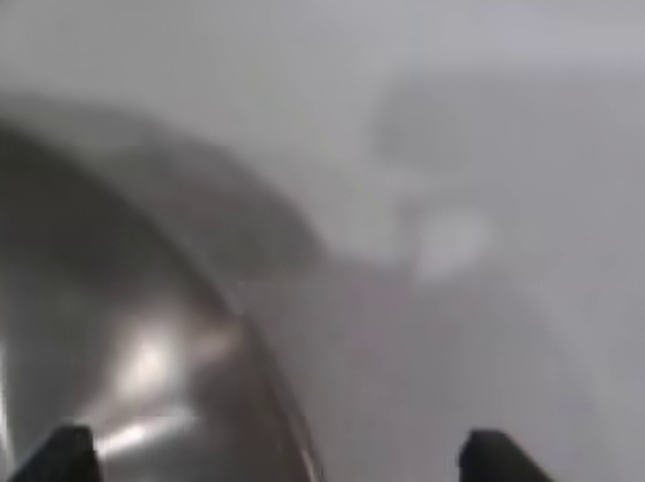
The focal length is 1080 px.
Q1. Tell me how far into the scene the point at (56, 299) sits, measured from the camera. In millimeters, please.
A1. 318 mm.

Q2. How far does the camera sit from the point at (371, 72)? In millimeters, please.
A2. 317 mm.

Q3. How far into the scene is the point at (170, 155), counting from the camera? In millimeters, please.
A3. 328 mm.

Q4. Quick check: how far is the point at (457, 379) from the point at (56, 299)? In millimeters, please.
A4. 119 mm.

Q5. How far off is the point at (326, 115) from whoever took this picture? In millimeters, please.
A5. 319 mm.

Q6. How far away does the point at (212, 239) sit from the point where this was shot? In millimeters, please.
A6. 325 mm.

Q7. What's the distance from my viewpoint to the point at (525, 288)? In millimeters, please.
A7. 306 mm.

